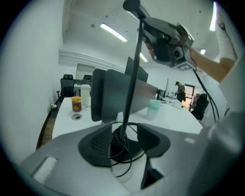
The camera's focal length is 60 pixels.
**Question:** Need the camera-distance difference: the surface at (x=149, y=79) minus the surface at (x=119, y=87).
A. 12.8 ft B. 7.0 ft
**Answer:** A

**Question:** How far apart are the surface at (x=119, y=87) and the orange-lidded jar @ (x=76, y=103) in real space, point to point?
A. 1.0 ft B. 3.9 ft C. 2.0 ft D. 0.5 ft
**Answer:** A

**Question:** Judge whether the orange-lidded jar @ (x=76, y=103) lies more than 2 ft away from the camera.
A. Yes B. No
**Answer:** B

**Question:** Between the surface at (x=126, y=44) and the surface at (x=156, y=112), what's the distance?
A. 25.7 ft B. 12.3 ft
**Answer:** B

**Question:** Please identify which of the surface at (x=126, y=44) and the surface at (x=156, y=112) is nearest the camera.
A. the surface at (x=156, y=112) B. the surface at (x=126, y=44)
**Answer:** A

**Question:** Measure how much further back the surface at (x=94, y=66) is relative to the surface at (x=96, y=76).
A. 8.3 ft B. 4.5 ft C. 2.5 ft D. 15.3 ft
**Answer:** A

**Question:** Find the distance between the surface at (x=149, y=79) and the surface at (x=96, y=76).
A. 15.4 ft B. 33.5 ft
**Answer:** A

